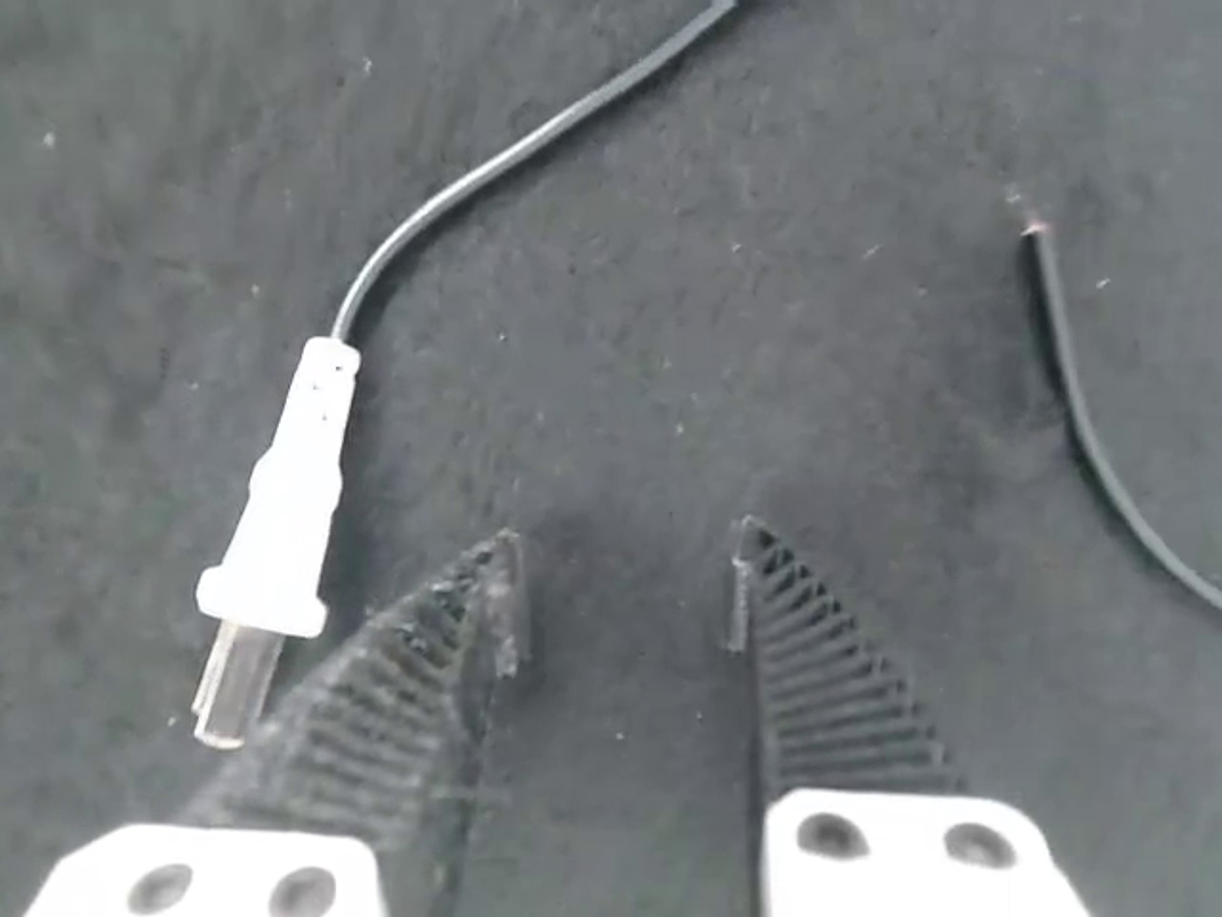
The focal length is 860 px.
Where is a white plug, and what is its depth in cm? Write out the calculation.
Location: (264, 581)
Opposite edges: (258, 627), (290, 385)
Size in pixels = sqrt((290 - 258)**2 + (627 - 385)**2) = 244 px
Real size ~ 3.3 cm
Depth = focal length * real size / size in pixels = 860 * 3.3 / 244 = 11.6 cm
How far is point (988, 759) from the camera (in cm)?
15.3
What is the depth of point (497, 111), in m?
0.125
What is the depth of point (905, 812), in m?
0.077
